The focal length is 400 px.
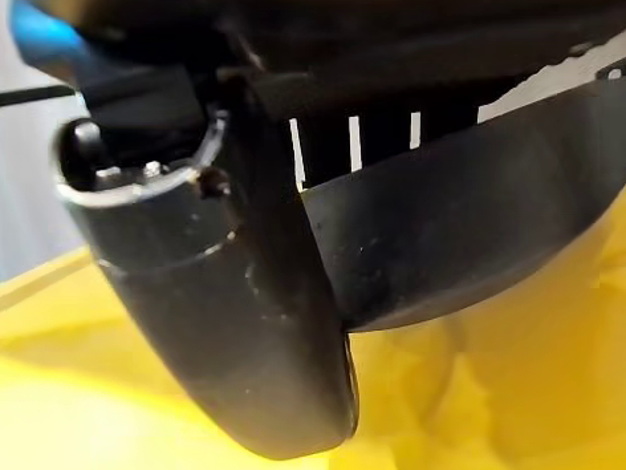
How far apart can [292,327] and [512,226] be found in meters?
0.05

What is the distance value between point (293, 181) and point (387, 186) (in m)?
0.03

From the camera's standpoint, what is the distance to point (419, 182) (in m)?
0.09

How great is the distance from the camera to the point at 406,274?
8.1 cm

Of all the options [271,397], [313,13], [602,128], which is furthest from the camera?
[602,128]

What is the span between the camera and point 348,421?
3.06 inches

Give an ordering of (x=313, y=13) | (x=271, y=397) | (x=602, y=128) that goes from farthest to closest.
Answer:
(x=602, y=128), (x=271, y=397), (x=313, y=13)

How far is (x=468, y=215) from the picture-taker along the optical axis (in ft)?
0.26

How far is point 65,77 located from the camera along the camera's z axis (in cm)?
5.9

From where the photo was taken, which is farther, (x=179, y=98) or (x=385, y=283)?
(x=385, y=283)

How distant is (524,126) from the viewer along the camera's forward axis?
86mm

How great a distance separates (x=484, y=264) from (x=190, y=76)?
6.2 centimetres

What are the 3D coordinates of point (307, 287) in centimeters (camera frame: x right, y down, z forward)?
(-0.1, 0.9, 6.6)

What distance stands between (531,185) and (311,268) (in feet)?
0.17

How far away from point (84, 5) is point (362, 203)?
5.7 centimetres

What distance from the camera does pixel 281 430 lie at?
7.4 centimetres

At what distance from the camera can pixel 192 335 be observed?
61mm

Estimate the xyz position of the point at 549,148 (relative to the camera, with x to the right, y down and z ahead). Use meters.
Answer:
(0.052, -0.019, 0.086)

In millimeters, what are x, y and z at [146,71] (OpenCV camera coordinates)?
(-21, -21, 55)

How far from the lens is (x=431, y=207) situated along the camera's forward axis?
0.08m

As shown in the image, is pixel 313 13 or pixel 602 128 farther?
pixel 602 128

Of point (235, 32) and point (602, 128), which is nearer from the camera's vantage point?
point (235, 32)

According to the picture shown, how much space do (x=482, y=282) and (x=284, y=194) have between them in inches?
1.74
